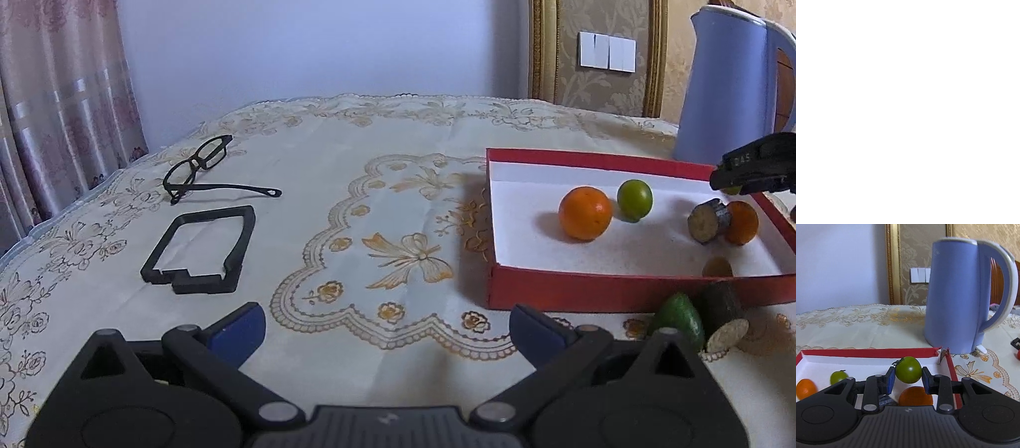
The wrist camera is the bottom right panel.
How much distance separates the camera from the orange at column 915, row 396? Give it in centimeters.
14.3cm, roughly.
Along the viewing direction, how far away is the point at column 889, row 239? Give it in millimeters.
Close to 555mm.
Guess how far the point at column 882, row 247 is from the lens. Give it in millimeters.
It's roughly 656mm from the lens.
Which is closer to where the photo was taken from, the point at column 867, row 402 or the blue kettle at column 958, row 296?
The point at column 867, row 402 is closest.
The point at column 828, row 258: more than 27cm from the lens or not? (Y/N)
Y
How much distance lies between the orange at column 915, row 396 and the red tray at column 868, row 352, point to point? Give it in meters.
Approximately 0.121m.
